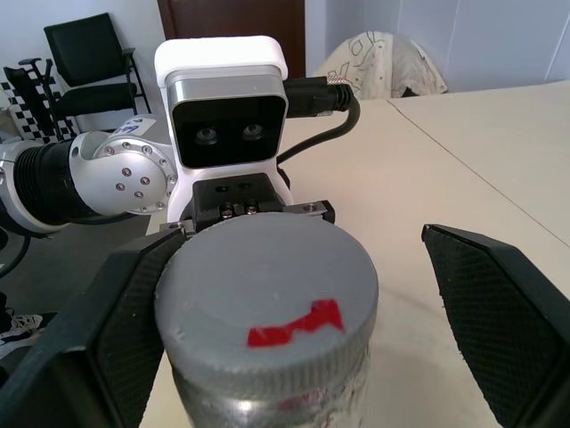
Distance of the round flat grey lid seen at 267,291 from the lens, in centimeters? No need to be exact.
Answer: Close to 7 cm.
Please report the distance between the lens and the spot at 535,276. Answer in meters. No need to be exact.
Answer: I'd estimate 0.07 m.
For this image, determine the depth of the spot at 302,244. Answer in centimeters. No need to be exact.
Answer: The depth is 8 cm.
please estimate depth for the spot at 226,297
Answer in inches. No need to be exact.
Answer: That's 3 in.
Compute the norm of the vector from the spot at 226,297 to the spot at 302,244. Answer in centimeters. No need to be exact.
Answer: Just about 2 cm.
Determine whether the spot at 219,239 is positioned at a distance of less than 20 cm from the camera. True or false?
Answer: True.
